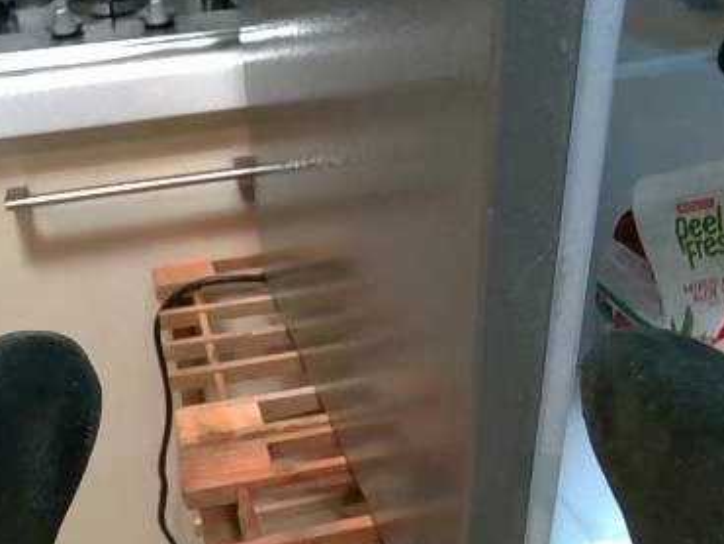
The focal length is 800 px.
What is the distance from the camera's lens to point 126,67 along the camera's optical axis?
1.941 ft

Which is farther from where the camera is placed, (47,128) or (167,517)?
(167,517)

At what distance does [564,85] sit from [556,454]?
13.3 cm

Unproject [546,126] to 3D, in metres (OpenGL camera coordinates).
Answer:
(0.048, 0.038, -0.215)

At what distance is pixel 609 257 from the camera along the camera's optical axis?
0.424 metres

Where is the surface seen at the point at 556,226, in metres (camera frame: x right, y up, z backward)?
(0.054, 0.013, -0.233)

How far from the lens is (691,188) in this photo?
403 millimetres

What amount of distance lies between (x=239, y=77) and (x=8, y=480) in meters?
0.572

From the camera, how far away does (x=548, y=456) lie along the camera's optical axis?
28.1 centimetres

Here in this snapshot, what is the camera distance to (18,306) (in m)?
0.657

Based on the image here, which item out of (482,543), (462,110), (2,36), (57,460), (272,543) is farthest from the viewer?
(2,36)

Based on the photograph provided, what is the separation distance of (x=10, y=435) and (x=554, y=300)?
19.8 cm

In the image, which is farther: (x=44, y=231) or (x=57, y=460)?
(x=44, y=231)

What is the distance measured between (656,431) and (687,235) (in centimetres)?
34.2

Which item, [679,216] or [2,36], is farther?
[2,36]

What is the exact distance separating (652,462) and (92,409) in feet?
0.216

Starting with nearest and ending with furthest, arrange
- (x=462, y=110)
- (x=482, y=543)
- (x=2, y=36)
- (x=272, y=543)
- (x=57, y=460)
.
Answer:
(x=57, y=460) < (x=462, y=110) < (x=482, y=543) < (x=272, y=543) < (x=2, y=36)

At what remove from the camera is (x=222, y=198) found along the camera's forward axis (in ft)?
2.188

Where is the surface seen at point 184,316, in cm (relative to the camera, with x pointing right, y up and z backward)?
(-13.9, -3.5, -60.8)

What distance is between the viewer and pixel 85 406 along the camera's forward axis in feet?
0.308

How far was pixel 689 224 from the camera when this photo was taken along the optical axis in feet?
1.325

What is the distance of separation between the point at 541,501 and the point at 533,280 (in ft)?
0.316

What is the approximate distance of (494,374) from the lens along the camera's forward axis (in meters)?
0.255
